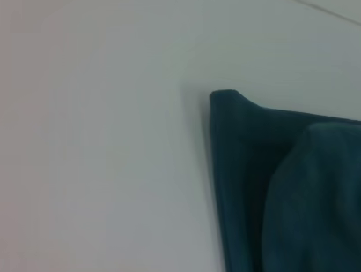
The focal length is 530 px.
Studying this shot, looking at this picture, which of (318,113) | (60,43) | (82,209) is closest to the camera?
(82,209)

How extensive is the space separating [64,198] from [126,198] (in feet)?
0.07

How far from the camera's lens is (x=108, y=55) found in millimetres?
237

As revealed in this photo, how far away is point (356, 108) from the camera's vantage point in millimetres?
285

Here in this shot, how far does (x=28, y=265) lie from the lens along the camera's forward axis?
7.09 inches

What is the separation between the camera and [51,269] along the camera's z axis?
0.18 meters

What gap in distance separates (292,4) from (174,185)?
0.15 metres

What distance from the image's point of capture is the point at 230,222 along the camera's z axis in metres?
0.22

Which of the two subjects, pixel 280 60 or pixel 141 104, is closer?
pixel 141 104

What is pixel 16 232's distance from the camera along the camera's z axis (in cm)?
18.4

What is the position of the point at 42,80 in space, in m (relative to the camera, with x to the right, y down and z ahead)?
(-0.055, -0.022, 0.218)

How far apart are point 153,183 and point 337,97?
0.12 meters

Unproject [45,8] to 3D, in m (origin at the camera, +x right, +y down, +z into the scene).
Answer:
(-0.058, -0.055, 0.236)

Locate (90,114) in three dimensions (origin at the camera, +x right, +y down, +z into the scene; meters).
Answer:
(-0.036, -0.009, 0.219)

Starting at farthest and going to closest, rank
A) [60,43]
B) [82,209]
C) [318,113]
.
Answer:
[318,113] → [60,43] → [82,209]

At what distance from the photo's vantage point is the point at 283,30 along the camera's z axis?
294 mm

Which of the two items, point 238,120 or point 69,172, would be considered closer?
point 69,172

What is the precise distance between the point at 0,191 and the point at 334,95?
0.18 m

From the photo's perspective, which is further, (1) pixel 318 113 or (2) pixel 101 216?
(1) pixel 318 113

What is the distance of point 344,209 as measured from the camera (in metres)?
0.23

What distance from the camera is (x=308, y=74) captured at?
0.930 feet

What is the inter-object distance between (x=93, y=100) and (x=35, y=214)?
55 millimetres
